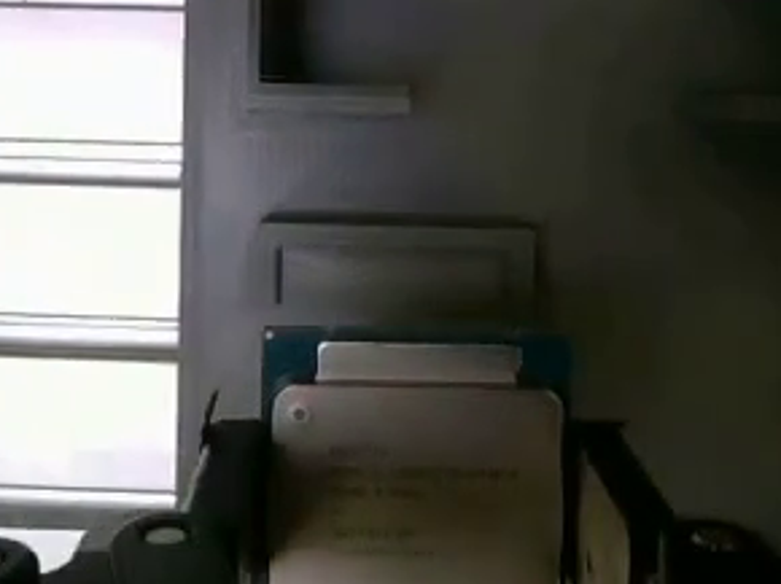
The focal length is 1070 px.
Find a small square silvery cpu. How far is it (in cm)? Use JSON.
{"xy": [416, 464], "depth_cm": 15.3}
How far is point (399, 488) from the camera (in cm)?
15.3
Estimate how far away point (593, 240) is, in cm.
23.1
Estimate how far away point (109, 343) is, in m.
0.242
